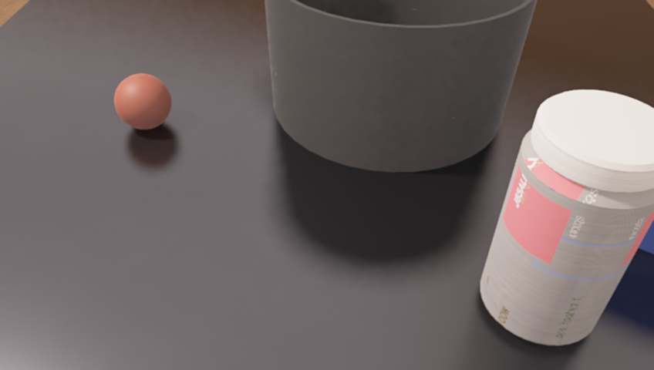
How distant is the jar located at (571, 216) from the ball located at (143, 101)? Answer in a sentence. From the ball located at (143, 101) to the jar located at (571, 216) it is 31.1 cm.
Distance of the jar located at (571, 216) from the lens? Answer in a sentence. From the viewpoint of this photo, the jar located at (571, 216) is 24.7 cm away.
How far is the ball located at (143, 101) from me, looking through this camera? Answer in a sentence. The range from the camera to the ball located at (143, 101) is 42.5 cm.
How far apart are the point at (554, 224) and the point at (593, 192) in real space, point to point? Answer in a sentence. In the real scene, the point at (554, 224) and the point at (593, 192) are separated by 2.4 cm, point to point.
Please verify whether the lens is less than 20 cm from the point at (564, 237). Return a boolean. false
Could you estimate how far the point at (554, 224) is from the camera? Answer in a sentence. Along the camera's viewing axis, the point at (554, 224) is 25.5 cm out.
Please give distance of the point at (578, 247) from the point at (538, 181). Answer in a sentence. As the crow flies, the point at (578, 247) to the point at (538, 181) is 3.5 cm.
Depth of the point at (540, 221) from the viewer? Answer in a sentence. The camera sees the point at (540, 221) at a depth of 26.0 cm.
